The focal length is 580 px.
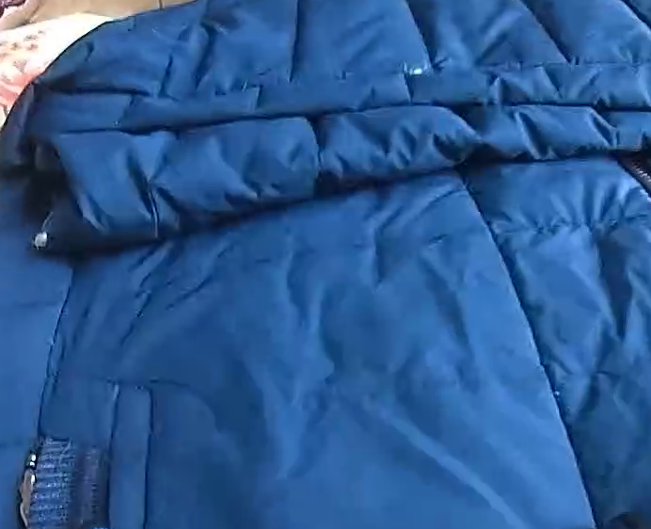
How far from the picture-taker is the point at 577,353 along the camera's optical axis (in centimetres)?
12.5

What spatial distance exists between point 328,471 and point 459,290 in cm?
5.8

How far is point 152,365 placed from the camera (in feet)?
0.470

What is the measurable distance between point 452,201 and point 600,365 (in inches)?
2.75

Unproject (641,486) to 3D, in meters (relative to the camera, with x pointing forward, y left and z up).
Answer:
(0.098, -0.064, -0.043)

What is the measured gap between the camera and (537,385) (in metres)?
0.119

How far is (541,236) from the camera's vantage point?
0.155 m

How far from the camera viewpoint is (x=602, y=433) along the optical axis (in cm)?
10.9

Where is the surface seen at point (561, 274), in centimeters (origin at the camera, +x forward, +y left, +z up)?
(14.4, -6.1, -0.1)

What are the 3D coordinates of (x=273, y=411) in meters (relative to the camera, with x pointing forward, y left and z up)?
(0.125, 0.012, -0.032)

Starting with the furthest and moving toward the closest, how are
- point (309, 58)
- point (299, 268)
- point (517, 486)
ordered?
point (309, 58) > point (299, 268) > point (517, 486)

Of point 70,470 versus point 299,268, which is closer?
point 70,470

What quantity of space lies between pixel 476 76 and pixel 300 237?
0.088 meters

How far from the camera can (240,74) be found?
0.207m

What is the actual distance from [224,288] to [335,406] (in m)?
0.052

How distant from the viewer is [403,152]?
0.177 m

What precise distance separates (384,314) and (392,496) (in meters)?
0.048

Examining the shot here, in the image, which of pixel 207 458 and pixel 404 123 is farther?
pixel 404 123

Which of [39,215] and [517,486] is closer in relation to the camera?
[517,486]

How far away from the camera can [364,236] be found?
164mm

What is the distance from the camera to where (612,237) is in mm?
153

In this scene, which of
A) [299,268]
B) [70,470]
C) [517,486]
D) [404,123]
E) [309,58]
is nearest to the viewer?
[517,486]

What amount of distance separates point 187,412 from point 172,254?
2.42 inches
